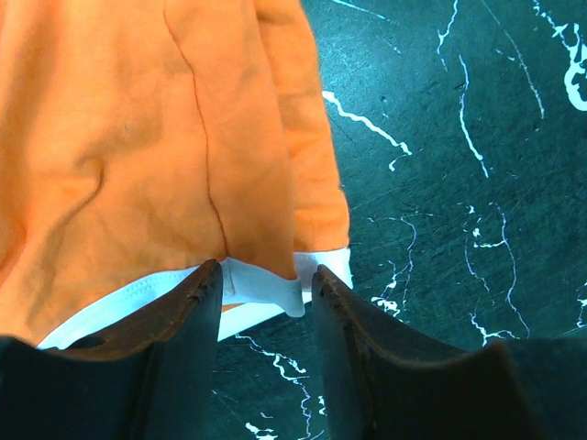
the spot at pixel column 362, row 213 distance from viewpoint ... 16.7 centimetres.
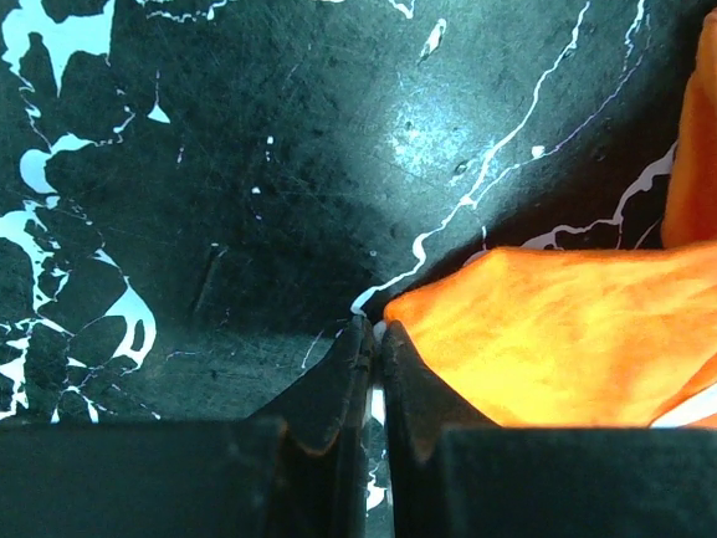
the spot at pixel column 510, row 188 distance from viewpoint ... 12.8 centimetres.
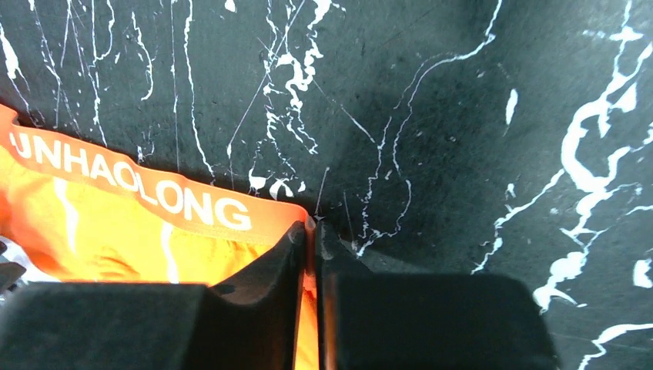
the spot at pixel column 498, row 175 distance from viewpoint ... 11.0 centimetres.
